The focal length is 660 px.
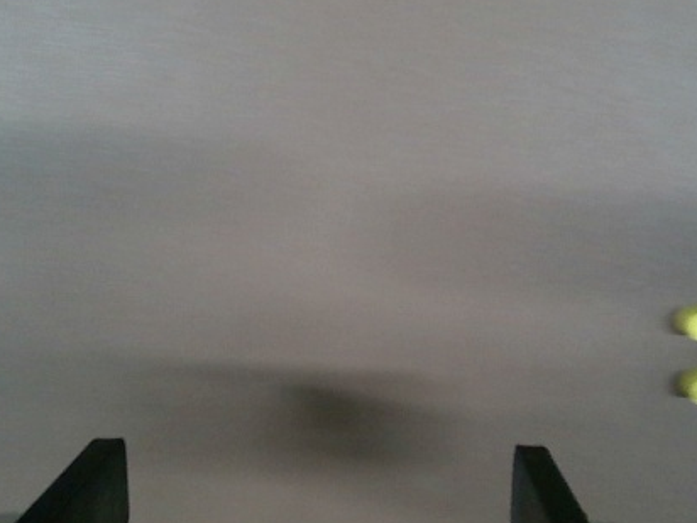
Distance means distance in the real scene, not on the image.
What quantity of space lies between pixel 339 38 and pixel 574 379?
0.417 ft

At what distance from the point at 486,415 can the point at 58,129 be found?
159mm

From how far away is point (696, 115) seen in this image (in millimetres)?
189

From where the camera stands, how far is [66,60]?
7.70 inches

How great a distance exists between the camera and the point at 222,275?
205 mm

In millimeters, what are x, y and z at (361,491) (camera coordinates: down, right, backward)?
(74, 4, -215)

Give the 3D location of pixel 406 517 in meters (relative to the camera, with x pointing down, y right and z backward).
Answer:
(0.082, 0.019, -0.215)

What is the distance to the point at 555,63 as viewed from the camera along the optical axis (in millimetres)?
189

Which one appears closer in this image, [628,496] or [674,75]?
[674,75]

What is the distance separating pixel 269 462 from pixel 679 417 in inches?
5.14

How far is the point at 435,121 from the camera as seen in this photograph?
193 mm

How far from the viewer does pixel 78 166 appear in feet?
0.659

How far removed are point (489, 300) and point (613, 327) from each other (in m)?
0.039

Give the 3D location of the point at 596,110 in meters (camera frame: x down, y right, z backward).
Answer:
(-0.045, 0.074, -0.190)

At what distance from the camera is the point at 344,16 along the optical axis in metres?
0.189

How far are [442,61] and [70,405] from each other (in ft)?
0.522

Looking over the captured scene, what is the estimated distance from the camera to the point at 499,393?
20.7cm

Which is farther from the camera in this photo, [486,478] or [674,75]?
[486,478]

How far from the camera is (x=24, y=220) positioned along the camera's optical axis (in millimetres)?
205
